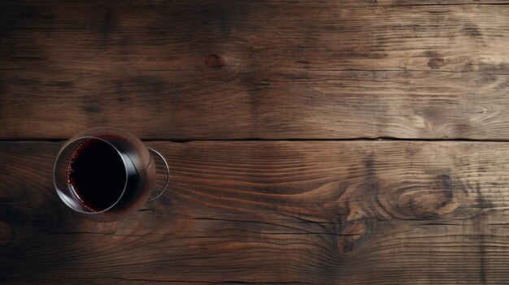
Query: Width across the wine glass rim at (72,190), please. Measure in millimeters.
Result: Close to 68 millimeters.
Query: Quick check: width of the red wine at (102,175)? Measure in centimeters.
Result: My estimate is 6.9 centimeters.
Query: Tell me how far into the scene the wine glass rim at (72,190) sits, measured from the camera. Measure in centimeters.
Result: Depth: 70.4 centimeters.
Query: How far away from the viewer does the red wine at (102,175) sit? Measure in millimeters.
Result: That's 708 millimeters.
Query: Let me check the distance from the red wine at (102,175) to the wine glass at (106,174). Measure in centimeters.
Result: Roughly 0.5 centimeters in a straight line.
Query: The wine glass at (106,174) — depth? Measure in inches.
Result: Somewhere near 27.8 inches.
